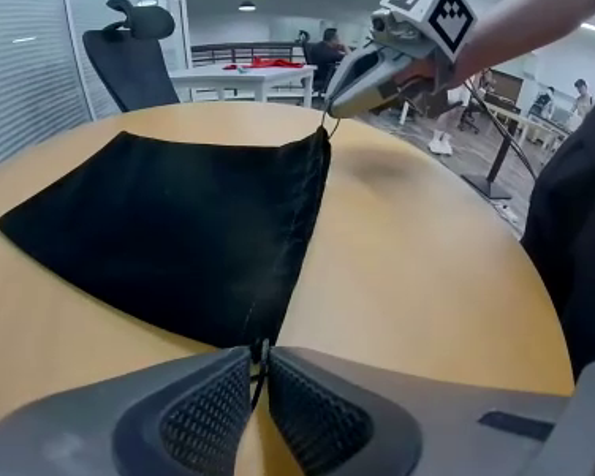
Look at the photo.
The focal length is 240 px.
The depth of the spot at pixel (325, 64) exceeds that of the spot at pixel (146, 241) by 299.0 cm.
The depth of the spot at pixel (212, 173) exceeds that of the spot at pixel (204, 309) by 11.2 cm.
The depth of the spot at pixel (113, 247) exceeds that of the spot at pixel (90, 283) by 2.7 cm.
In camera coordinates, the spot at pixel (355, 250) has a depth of 19.1 cm.
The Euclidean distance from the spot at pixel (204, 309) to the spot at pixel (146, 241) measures 8.3 cm.
